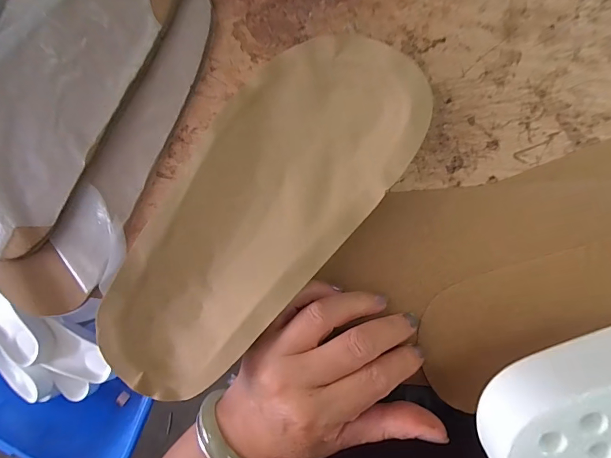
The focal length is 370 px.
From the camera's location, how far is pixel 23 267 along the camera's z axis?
254 millimetres

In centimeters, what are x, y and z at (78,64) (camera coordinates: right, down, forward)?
(-15.4, -11.1, 24.3)

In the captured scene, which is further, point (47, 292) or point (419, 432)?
point (47, 292)

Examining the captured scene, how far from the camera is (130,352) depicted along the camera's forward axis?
22.8cm

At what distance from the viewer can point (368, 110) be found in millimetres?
218

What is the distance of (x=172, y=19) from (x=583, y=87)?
0.26m

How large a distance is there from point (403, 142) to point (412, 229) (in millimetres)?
59

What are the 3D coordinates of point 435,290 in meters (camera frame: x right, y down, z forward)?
(0.081, 0.039, 0.241)

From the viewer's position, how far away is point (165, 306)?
23.3 centimetres

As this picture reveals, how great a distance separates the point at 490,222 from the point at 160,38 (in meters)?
0.24

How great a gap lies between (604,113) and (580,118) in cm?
1.4

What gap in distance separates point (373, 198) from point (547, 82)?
129 mm

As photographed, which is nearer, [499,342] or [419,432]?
[419,432]

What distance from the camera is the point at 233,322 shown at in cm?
21.6

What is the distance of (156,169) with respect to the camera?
252mm

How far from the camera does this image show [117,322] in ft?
0.74

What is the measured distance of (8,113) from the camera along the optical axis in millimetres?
244

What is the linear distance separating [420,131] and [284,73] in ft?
0.28

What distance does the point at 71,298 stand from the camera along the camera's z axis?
0.26m

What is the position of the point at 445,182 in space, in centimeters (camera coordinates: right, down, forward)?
(8.7, -2.9, 24.0)

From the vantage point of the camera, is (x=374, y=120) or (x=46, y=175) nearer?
(x=374, y=120)
